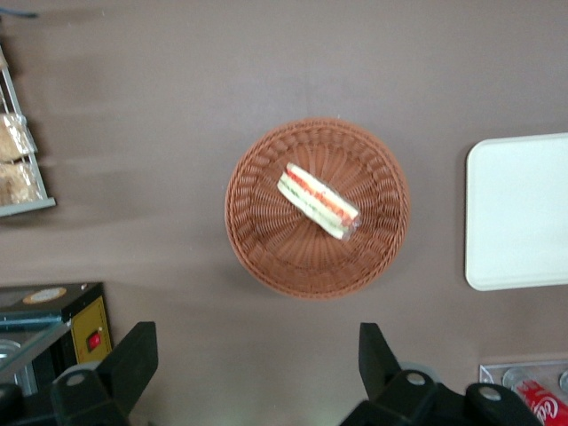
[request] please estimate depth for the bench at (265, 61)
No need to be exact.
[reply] Roughly 55 cm.
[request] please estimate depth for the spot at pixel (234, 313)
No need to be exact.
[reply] Roughly 64 cm.
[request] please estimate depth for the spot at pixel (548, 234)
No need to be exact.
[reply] Roughly 60 cm.
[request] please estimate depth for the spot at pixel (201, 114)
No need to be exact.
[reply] Roughly 57 cm.
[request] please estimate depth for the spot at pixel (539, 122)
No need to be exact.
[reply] Roughly 57 cm.
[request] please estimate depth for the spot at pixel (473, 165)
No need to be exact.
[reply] Roughly 58 cm.
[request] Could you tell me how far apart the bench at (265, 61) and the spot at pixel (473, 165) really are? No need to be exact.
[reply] Roughly 39 cm.
